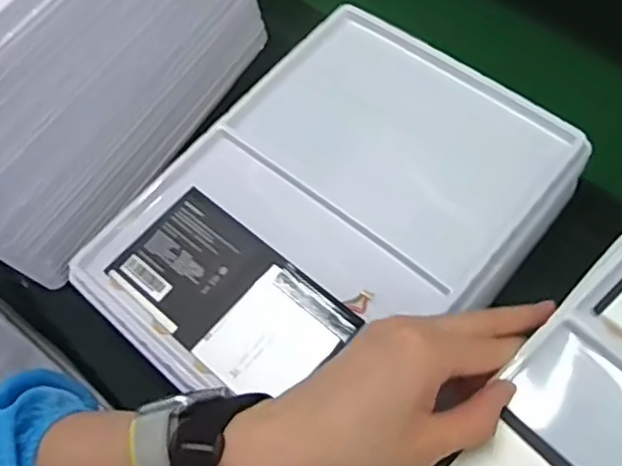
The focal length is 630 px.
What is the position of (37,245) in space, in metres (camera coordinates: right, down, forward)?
(-0.218, 0.010, 0.514)

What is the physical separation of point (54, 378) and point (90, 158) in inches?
7.64

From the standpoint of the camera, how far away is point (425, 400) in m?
0.300

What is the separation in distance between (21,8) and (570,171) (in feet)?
1.298

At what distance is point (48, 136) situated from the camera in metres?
0.476

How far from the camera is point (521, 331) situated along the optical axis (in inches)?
13.34

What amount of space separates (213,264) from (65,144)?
0.501ft

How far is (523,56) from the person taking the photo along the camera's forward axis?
3.653 feet

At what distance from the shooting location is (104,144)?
20.84 inches

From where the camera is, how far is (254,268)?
0.453 m

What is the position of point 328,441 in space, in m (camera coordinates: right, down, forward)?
(0.008, 0.098, 0.295)

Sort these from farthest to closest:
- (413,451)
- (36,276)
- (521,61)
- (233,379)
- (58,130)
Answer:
(521,61) → (36,276) → (58,130) → (233,379) → (413,451)

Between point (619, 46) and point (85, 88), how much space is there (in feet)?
2.913

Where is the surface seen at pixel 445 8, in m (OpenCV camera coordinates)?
(0.245, -0.408, 1.137)

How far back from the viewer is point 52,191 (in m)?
0.501

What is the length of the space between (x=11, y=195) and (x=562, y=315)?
1.262ft

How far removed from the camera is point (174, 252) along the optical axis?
0.472 meters

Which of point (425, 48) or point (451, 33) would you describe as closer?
point (425, 48)

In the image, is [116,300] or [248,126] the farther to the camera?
[248,126]

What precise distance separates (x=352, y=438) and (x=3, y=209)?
321 mm

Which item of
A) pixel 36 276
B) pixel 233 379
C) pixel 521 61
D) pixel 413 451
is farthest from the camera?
pixel 521 61

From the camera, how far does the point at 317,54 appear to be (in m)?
0.539

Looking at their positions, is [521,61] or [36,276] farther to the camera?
[521,61]
